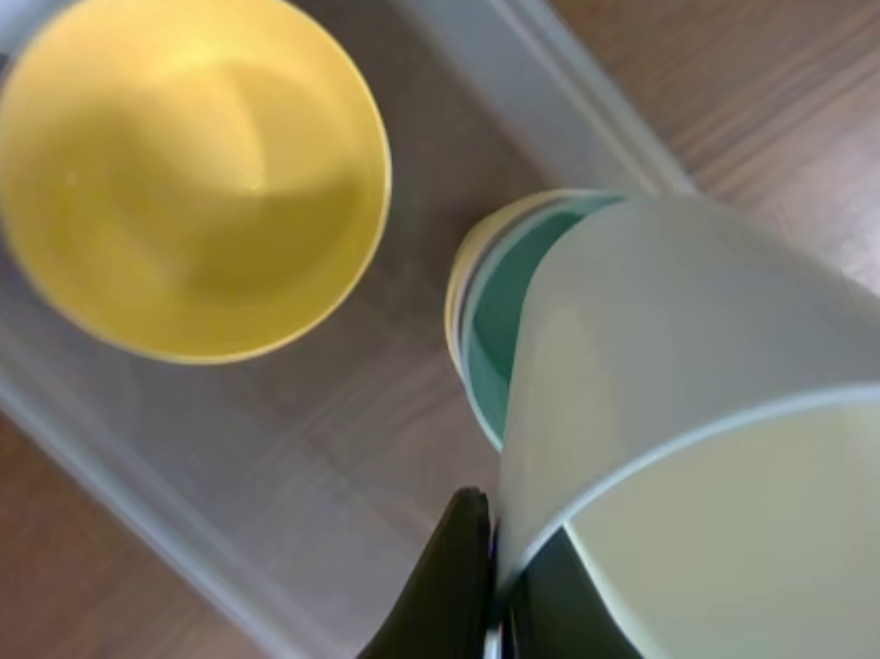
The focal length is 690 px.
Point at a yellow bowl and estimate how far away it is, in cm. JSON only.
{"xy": [190, 167], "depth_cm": 25.6}
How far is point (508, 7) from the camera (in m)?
0.286
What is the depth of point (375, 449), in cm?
30.1
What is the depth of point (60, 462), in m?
0.287
